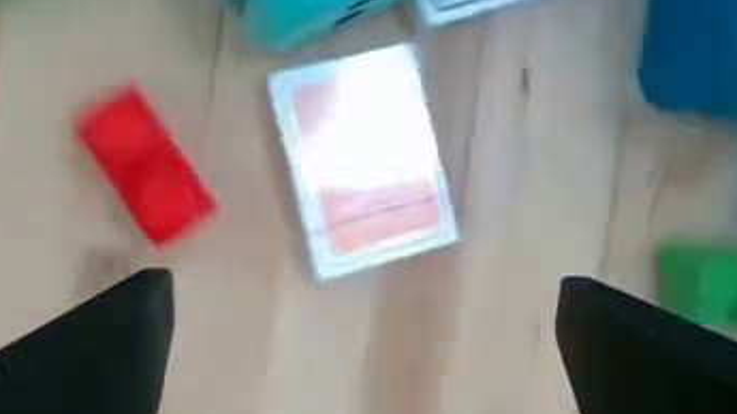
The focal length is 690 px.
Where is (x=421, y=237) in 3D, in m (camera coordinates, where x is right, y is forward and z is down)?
(0.022, 0.307, 0.013)

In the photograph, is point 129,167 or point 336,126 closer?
point 129,167

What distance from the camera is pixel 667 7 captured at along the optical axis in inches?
13.31

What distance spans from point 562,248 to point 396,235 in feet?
0.30

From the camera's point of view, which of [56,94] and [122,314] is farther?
[56,94]

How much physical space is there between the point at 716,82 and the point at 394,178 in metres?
0.14

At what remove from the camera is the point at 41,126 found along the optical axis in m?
0.28

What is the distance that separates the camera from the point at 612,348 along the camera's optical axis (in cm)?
9.5

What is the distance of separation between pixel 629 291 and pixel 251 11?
0.23 metres

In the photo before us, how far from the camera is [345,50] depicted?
0.31 metres

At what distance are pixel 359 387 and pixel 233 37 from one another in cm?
16.7

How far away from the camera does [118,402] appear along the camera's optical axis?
0.270 ft

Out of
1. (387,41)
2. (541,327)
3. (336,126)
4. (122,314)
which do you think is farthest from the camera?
(541,327)

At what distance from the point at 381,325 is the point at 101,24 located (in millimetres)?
181

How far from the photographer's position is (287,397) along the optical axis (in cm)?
31.1

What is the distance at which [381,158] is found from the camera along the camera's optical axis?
0.991ft

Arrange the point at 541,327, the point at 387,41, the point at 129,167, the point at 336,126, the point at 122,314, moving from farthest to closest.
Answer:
the point at 541,327 → the point at 387,41 → the point at 336,126 → the point at 129,167 → the point at 122,314

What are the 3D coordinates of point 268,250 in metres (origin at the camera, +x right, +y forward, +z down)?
(-0.045, 0.305, 0.019)

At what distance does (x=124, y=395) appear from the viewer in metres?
0.08

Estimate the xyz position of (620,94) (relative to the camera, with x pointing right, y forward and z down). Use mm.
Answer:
(123, 353, -56)

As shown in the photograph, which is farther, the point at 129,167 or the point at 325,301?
the point at 325,301

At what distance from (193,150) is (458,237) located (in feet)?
0.42

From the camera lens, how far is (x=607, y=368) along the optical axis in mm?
96
